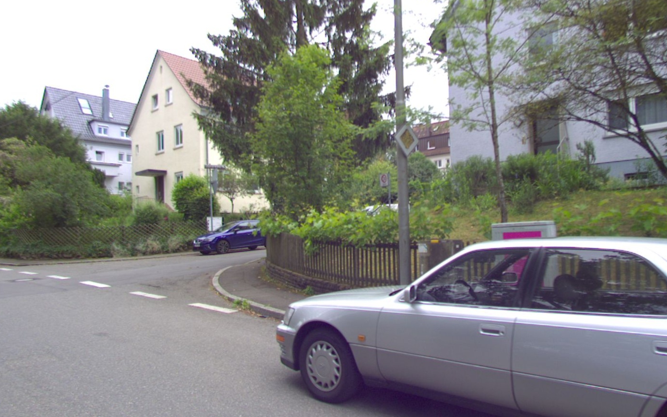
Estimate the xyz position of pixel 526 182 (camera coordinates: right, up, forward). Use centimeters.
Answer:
(535, 69, 1305)

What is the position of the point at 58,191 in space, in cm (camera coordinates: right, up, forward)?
(-1274, 75, 2286)

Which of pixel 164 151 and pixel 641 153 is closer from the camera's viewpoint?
pixel 641 153

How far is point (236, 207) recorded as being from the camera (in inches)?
1215

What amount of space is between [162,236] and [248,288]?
551 inches

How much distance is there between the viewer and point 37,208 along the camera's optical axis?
2158 centimetres

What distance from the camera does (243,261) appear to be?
17.4 meters

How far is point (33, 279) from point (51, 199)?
9.84 m

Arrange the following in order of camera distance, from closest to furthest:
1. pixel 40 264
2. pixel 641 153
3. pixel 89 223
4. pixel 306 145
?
pixel 306 145, pixel 641 153, pixel 40 264, pixel 89 223

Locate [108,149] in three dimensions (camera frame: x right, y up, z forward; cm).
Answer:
(-2176, 550, 4764)

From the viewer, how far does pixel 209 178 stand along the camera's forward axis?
26.8 m

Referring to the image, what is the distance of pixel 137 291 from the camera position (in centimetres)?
1151

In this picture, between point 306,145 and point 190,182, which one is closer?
point 306,145

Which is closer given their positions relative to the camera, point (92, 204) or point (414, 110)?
point (414, 110)

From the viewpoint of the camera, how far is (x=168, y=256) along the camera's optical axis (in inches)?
863

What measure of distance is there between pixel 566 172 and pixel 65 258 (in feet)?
69.3

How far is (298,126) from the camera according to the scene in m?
11.8

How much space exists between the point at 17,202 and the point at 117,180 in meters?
26.9

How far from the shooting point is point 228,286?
11.3 meters

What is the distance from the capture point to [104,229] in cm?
2254

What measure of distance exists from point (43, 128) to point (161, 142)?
830cm

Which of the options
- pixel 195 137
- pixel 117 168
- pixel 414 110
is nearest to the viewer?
pixel 414 110

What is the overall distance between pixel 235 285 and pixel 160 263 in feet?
25.7
